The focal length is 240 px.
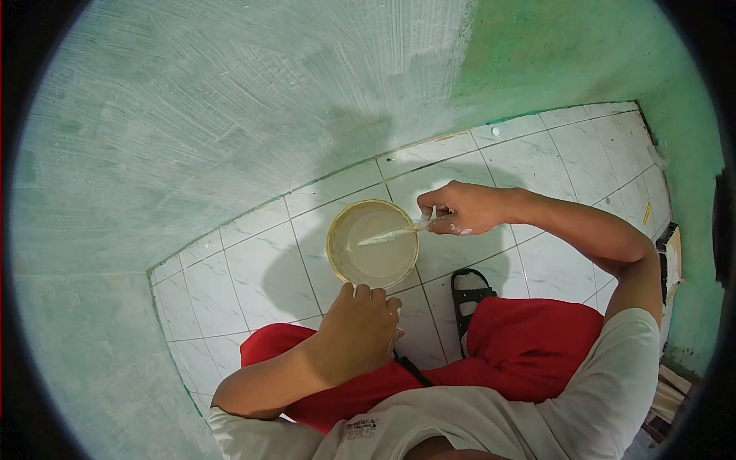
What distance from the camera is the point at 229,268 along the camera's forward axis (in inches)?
27.52

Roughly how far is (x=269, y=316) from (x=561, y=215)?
2.582ft

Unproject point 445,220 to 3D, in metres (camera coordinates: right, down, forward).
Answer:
(0.100, -0.012, 0.316)

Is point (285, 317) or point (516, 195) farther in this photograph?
point (285, 317)

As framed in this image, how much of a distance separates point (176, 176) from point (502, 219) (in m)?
0.550

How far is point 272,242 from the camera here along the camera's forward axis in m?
0.681

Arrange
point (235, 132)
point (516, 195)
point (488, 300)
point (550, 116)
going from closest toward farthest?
point (516, 195) < point (235, 132) < point (488, 300) < point (550, 116)

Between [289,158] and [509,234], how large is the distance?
600 mm

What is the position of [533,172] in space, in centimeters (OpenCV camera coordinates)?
(49.0, -17.4, 58.3)

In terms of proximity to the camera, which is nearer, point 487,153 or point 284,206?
point 487,153

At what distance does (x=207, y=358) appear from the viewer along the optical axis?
72.1cm

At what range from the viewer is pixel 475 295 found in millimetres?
543

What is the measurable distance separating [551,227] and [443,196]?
153mm

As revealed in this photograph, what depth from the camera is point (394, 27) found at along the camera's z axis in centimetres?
21.3

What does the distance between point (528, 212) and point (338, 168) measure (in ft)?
1.663

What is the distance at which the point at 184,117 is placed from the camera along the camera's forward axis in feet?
0.715

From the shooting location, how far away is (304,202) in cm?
67.2

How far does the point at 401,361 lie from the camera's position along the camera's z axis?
0.436m

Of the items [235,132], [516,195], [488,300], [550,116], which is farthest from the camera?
[550,116]

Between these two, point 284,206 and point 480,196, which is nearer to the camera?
point 480,196

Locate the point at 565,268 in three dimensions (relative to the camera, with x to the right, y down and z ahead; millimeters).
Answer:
(601, 124, 546)

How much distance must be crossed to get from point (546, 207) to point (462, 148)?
1.440 feet

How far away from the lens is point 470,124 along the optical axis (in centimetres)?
59.8
